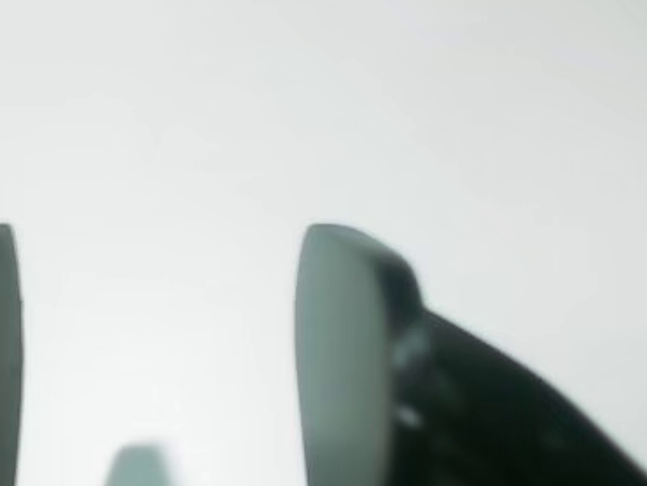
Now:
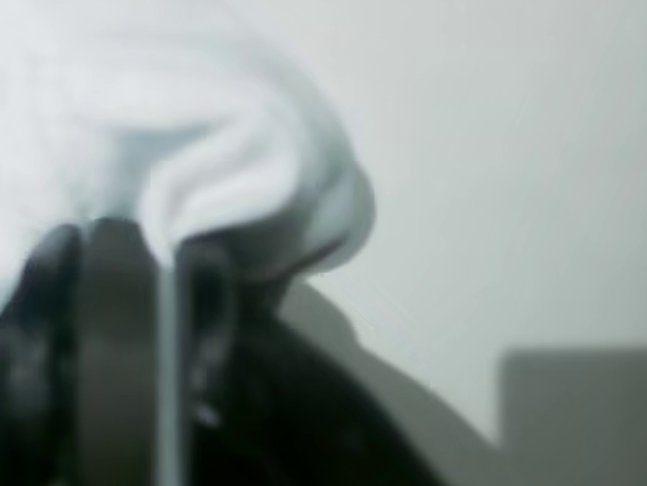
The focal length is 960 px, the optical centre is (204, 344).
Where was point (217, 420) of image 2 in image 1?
on the gripper
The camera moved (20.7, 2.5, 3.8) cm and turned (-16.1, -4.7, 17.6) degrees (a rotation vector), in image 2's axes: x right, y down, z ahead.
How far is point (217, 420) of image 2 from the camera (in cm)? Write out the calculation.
Same point in image 1: it moves with the camera, so can't triangulate
Depth by eye ~ 9.1 cm
